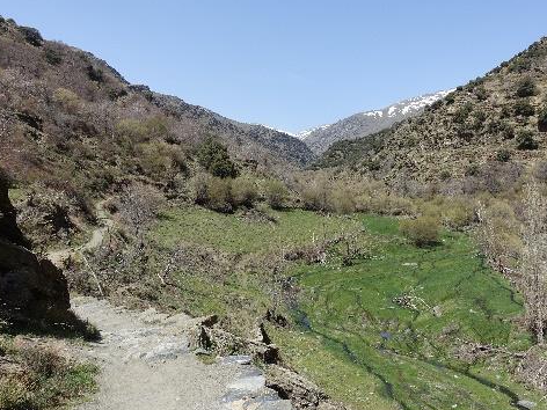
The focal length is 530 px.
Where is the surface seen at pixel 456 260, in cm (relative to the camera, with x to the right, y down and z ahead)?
(1330, 402, 3780)

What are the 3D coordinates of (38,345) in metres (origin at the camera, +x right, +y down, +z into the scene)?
(-5.25, 3.16, 12.19)

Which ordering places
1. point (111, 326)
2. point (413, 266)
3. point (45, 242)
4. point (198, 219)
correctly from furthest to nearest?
1. point (198, 219)
2. point (413, 266)
3. point (45, 242)
4. point (111, 326)

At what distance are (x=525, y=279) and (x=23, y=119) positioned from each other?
42.9 metres

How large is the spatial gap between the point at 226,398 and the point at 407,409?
29.8 feet

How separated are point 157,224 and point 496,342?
26.7 meters

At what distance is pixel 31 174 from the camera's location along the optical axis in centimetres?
3660

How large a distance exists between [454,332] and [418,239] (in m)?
20.2

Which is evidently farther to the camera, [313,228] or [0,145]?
[313,228]

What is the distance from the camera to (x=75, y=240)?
29.1 m

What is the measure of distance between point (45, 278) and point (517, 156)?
67.3 m

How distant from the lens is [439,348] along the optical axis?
24749 mm

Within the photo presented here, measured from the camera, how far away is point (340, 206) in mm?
60281

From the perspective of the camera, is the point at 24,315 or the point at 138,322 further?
the point at 138,322

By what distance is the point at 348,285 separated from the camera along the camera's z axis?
34.4m

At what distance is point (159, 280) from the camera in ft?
88.8

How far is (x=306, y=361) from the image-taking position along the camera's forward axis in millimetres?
21282

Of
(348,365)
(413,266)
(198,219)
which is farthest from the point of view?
(198,219)

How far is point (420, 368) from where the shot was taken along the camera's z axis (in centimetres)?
2219

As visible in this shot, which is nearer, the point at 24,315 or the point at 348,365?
the point at 24,315

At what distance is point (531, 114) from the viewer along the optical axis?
76.0 m

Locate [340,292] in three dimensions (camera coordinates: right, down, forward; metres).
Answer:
(4.22, 5.53, 33.21)

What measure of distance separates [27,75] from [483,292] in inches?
2109
